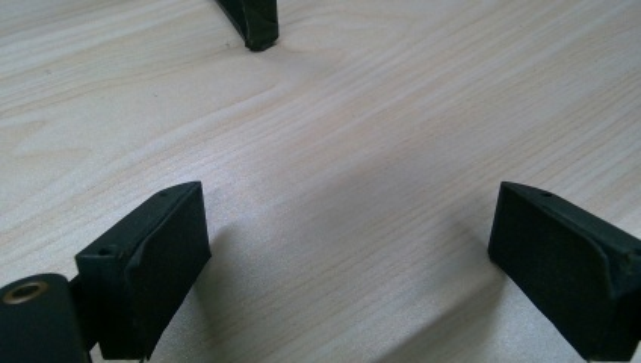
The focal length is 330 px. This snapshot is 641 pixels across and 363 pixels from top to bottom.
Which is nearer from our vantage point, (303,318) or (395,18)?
(303,318)

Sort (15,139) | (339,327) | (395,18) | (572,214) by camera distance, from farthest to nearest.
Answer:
(395,18), (15,139), (339,327), (572,214)

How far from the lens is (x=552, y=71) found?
14.8 centimetres

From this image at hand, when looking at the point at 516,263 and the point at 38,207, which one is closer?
the point at 516,263

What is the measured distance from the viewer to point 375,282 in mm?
102

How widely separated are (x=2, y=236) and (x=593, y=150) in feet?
0.705

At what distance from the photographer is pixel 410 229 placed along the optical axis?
0.364 feet

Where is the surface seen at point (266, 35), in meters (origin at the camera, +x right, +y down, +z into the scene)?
(-0.023, -0.064, 0.142)

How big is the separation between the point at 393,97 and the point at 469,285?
7.9 cm

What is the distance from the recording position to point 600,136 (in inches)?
5.15

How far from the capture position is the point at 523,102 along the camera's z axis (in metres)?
0.139

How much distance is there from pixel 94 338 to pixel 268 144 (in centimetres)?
8.1

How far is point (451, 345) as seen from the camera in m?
0.094

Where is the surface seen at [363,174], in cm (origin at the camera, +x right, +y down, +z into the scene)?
(1.6, -0.3, 12.1)

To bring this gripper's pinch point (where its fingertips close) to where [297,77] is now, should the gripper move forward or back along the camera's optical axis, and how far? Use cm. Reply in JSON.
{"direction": "forward", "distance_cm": 2.9}

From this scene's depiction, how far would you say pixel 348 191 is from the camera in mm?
117

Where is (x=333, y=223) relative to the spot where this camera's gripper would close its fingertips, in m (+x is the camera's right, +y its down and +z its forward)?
(-0.005, 0.007, -0.002)

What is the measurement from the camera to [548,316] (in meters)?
0.072

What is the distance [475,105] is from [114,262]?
5.40 inches

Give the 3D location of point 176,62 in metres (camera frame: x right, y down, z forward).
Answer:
(-0.065, -0.053, 0.146)

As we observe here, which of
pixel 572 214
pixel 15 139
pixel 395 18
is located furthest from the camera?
pixel 395 18

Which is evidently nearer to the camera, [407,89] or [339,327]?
[339,327]

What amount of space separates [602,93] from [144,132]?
0.193 metres

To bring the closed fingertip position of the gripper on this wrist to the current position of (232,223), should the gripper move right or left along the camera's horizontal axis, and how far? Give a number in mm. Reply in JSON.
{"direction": "left", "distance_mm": 40}

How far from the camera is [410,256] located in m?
0.107

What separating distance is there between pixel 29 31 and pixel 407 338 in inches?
8.22

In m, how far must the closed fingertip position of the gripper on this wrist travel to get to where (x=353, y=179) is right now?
0.011
